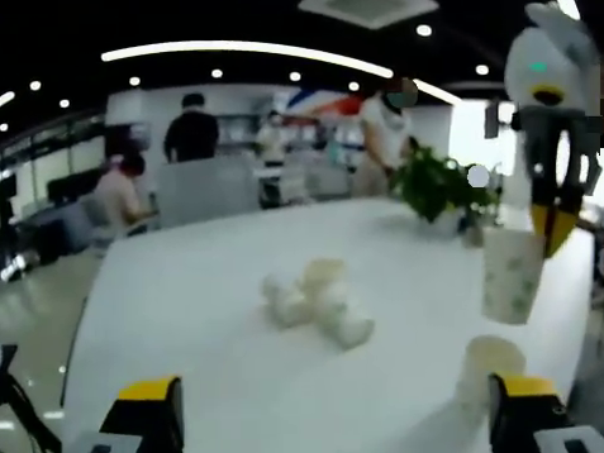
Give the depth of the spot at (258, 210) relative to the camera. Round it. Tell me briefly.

122 cm or so.

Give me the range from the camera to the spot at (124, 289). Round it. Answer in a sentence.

The depth is 53 cm.

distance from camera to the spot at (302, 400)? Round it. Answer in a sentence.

The camera is 27 cm from the spot at (302, 400).

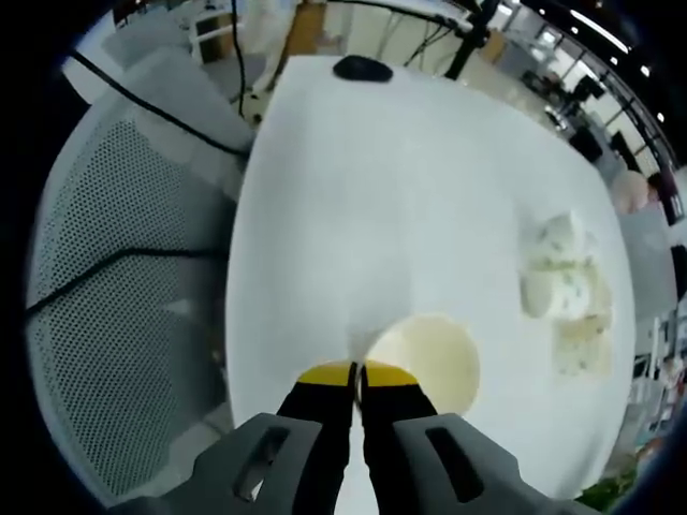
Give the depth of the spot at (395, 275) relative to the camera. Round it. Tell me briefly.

20 cm or so.

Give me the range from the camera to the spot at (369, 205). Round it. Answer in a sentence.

The depth is 22 cm.

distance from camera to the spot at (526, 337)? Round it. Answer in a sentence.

The camera is 20 cm from the spot at (526, 337).

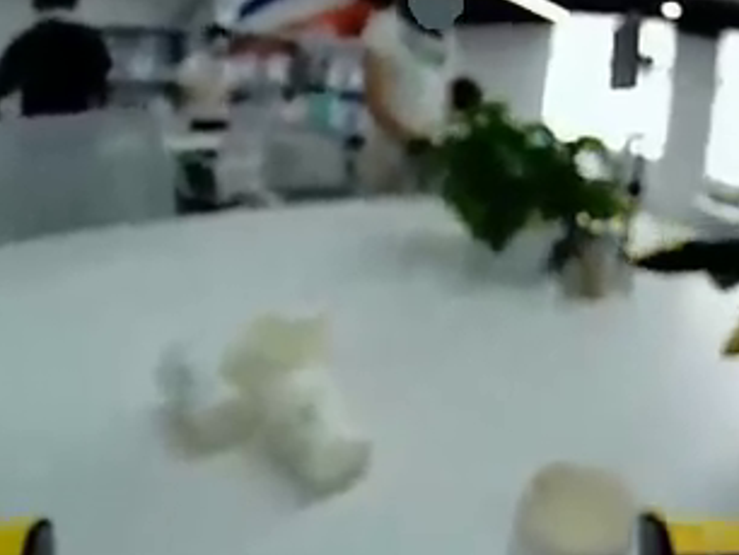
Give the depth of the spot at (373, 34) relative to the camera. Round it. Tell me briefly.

163 cm or so.

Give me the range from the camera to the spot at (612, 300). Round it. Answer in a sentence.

The depth is 86 cm.

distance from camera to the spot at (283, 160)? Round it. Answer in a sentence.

The camera is 290 cm from the spot at (283, 160).

